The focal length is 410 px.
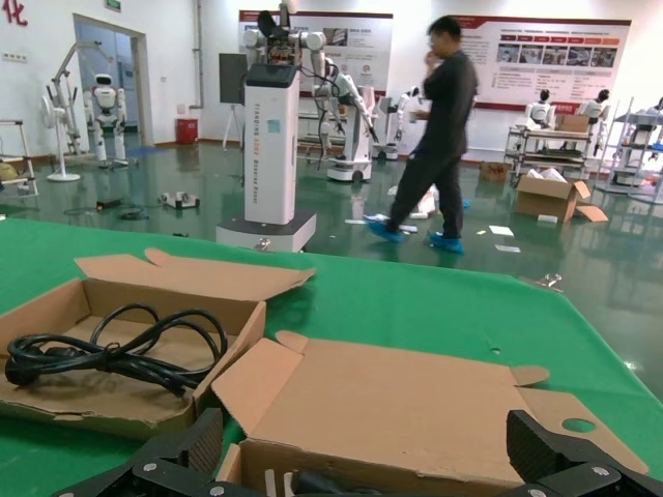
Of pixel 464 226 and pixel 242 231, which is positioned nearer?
pixel 242 231

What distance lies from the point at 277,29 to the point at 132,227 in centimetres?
201.8

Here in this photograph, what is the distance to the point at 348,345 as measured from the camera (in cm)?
49.6

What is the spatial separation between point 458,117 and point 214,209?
246.9 cm

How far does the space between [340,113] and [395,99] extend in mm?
1524

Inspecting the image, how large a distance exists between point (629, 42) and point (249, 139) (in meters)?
6.295

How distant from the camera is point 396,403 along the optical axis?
374 millimetres

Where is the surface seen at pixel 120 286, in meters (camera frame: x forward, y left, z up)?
(0.514, 0.272, -0.045)

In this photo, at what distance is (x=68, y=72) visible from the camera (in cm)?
509.7

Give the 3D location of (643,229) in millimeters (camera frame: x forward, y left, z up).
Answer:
(4256, -3288, 230)

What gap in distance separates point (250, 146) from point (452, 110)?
1.321 metres

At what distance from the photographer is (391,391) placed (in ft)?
1.288

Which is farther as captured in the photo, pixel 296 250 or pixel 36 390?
pixel 296 250

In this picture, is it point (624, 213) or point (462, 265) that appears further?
point (624, 213)

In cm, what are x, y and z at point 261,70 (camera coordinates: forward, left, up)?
(243.3, 43.5, 108.5)

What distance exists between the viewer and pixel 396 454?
29.7 cm

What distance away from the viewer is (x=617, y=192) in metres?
5.731

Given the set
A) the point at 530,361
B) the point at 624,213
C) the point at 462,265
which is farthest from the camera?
the point at 624,213

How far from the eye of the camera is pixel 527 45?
6068 millimetres

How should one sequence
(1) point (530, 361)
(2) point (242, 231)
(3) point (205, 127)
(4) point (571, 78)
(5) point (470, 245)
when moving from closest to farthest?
(1) point (530, 361), (2) point (242, 231), (5) point (470, 245), (4) point (571, 78), (3) point (205, 127)

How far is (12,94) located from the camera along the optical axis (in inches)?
178.96

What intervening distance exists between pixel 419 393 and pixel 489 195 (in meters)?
5.432

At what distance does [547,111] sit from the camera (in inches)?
231.51
